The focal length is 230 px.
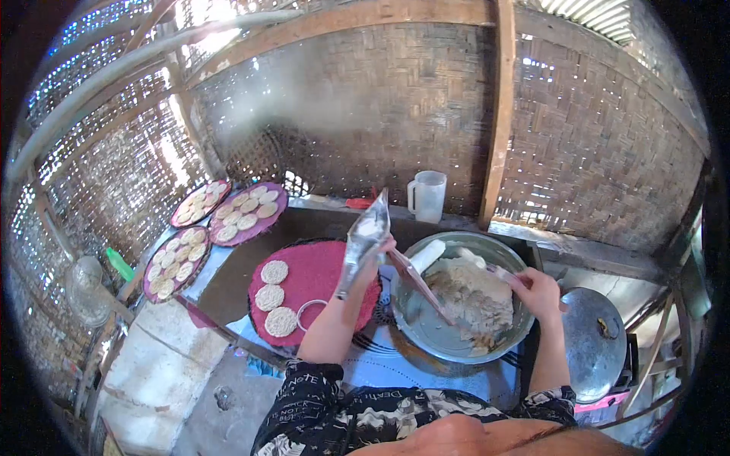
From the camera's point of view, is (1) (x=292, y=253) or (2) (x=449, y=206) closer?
(1) (x=292, y=253)

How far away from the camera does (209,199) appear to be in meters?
0.929

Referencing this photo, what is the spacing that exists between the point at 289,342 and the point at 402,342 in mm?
341

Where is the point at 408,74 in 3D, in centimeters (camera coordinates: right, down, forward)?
(12.8, -45.7, 56.9)

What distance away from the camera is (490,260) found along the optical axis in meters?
0.679

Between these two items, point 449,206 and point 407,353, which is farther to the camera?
point 449,206

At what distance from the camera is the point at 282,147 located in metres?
0.932

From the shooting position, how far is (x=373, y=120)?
0.728 m

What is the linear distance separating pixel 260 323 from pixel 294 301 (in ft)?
0.353

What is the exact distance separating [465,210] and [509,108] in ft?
1.453

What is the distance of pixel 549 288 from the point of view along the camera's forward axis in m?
0.301

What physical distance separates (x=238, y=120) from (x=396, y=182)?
2.698ft

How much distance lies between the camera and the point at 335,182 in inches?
39.74

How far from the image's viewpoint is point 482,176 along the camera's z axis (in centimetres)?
72.5

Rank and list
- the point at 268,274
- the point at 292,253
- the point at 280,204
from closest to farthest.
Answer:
the point at 268,274 → the point at 292,253 → the point at 280,204

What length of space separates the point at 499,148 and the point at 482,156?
4.68 inches

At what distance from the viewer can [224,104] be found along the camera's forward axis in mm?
892

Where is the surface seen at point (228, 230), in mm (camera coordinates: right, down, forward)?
(-481, 4, 721)

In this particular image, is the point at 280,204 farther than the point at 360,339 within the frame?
Yes

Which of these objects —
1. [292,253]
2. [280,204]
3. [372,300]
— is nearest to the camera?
[372,300]

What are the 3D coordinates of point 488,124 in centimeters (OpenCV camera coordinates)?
(38.3, -32.5, 59.9)

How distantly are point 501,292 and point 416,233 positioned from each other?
39.6 cm

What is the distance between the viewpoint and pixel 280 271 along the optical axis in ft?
2.003
